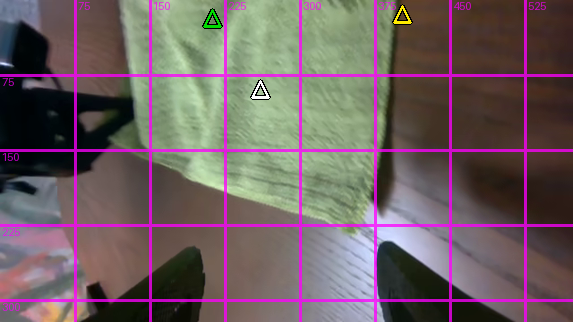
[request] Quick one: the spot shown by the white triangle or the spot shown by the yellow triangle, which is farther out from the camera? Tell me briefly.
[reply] The spot shown by the white triangle, I'd say.
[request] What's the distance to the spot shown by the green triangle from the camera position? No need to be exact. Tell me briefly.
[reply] Looks like 180 millimeters.
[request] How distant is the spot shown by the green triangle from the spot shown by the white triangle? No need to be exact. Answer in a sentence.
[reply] I get 55 millimeters.
